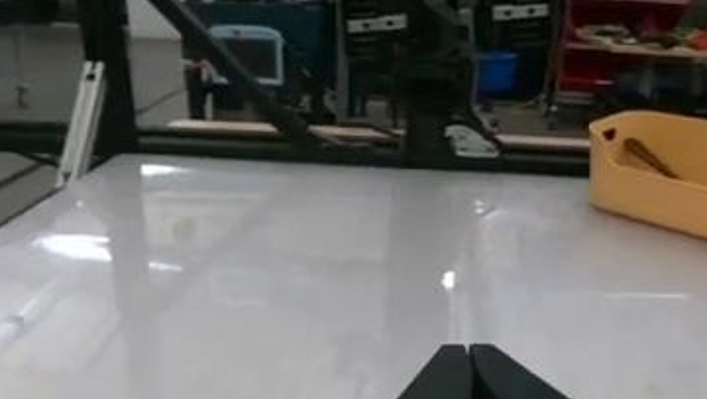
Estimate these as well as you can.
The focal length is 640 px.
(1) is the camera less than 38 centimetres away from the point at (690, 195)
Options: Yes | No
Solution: No
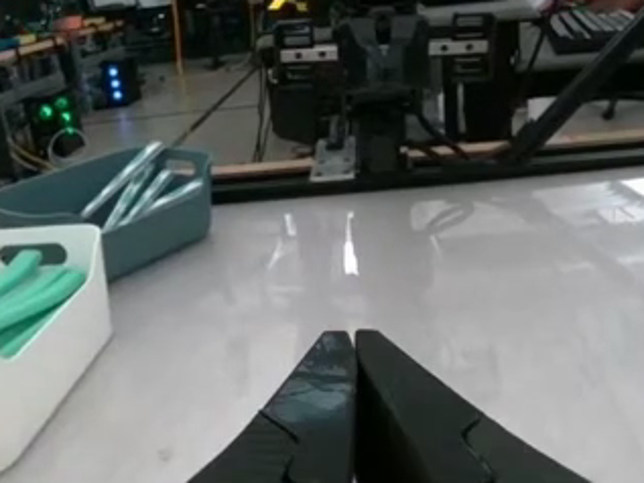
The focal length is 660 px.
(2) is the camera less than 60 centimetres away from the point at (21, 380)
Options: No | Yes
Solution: Yes
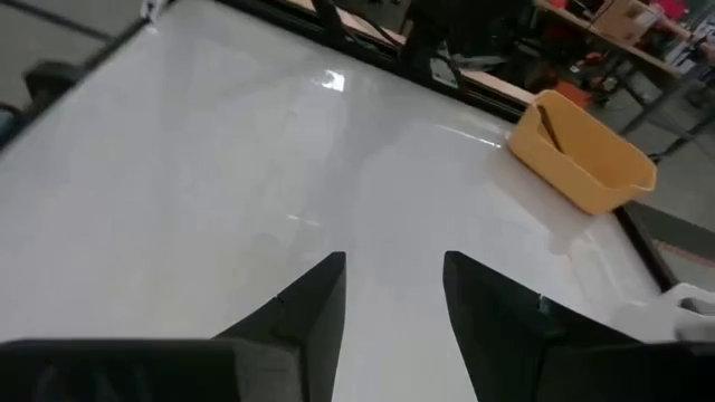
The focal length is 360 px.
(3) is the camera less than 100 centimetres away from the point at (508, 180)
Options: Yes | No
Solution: Yes
